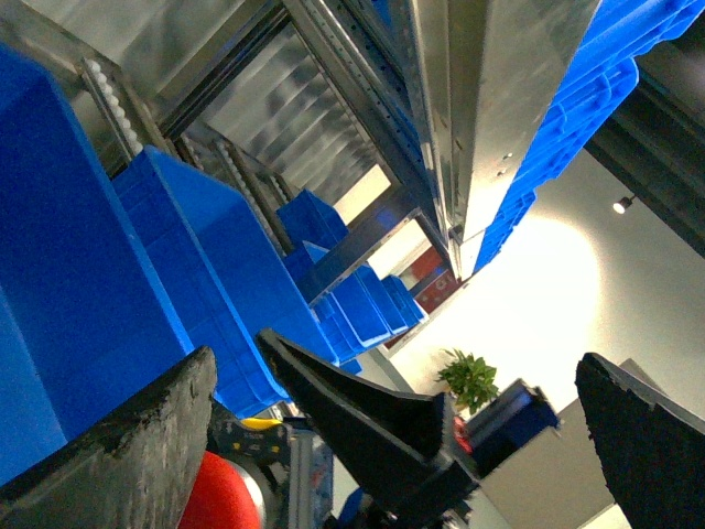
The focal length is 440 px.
The spot at <153, 186> is how far from the spot at <304, 450>? Answer in cm. Round it.

Approx. 45 cm

I need to know: is the spot at <604, 385> nearer the camera than the spot at <241, 344> is?

Yes

Of the spot at <153, 186> and the spot at <139, 505>, which lies nearer to the camera?

The spot at <139, 505>

Depth to the spot at <304, 450>, please. Answer in cm. Round it.

Approx. 20 cm

Report the depth value at the spot at <295, 353>. Answer in cm. Round it.

Approx. 21 cm

Need depth of the spot at <671, 470> from the camera. Answer in cm. Round it.

Approx. 7 cm

How long would a straight line from the spot at <295, 353> to the spot at <671, 470> be? Answer in cm. Round it.

Approx. 16 cm

